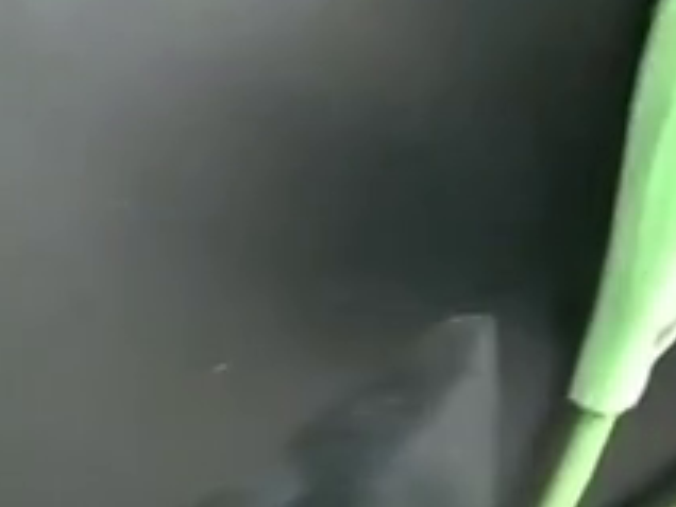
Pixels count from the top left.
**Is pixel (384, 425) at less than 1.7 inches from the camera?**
No

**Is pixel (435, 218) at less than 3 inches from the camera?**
No

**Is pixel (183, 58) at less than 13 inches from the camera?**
Yes

